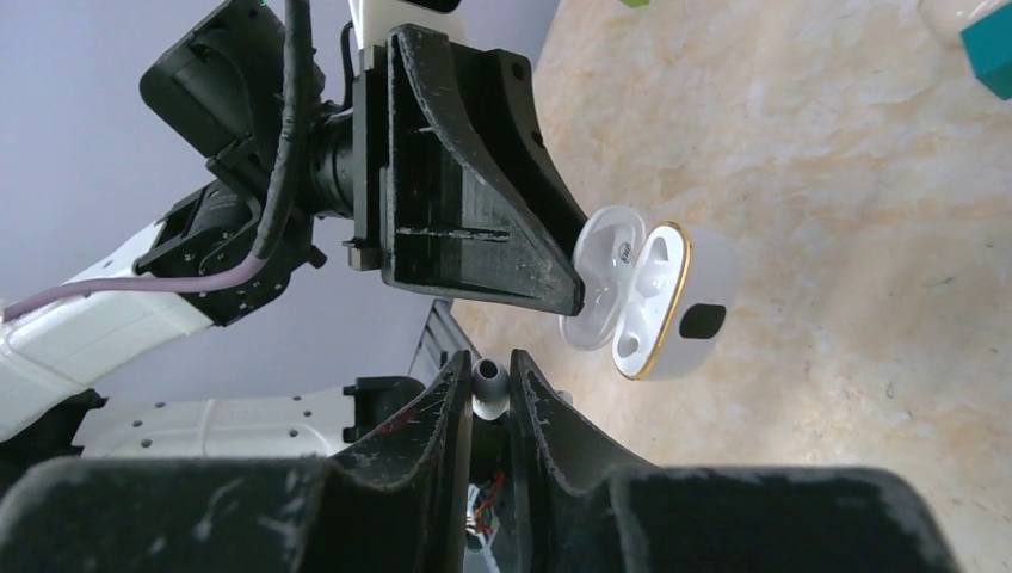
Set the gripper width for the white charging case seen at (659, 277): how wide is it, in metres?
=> About 0.046 metres across.
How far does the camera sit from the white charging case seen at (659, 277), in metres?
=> The camera is 0.160 metres from the white charging case seen at (659, 277).
